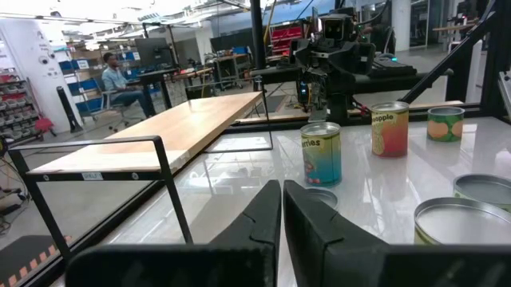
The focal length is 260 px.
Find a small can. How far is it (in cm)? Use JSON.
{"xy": [320, 132], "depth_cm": 41.8}
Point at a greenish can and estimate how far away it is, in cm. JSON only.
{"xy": [444, 115], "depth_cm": 52.0}
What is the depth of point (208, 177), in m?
0.56
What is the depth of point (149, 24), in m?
4.61
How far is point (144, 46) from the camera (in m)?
4.02
